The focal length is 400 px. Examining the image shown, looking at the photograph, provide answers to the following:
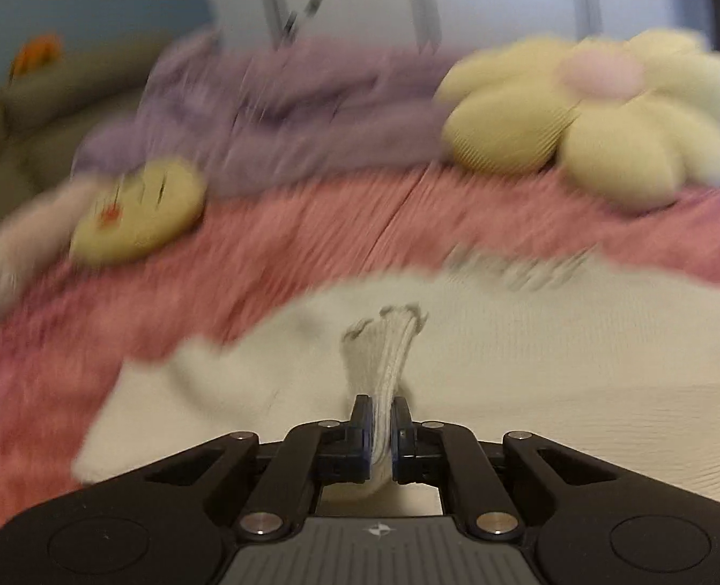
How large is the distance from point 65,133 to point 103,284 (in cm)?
101.9

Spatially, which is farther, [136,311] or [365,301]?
[136,311]

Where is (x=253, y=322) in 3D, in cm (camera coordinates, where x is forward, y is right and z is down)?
(33.8, -9.3, 2.5)

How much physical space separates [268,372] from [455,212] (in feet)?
0.875

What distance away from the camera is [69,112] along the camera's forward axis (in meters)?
1.043

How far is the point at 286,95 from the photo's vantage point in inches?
32.54

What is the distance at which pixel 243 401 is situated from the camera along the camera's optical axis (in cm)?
25.4

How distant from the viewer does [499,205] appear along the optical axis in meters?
0.418

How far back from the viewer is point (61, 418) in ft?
0.918

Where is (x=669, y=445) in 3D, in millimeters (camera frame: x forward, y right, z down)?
(152, 162, 79)

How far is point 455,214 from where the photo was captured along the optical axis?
41.8 centimetres

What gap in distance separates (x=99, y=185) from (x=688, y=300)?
96.5 cm

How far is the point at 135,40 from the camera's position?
1250 mm

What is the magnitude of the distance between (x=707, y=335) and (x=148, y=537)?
30.8 cm

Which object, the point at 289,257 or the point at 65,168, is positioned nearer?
the point at 289,257

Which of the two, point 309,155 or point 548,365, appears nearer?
point 548,365

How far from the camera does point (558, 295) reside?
0.882 ft

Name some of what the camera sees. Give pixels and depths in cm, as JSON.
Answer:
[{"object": "garment", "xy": [562, 356], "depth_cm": 22.2}, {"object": "bedspread", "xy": [320, 238], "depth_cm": 44.2}]
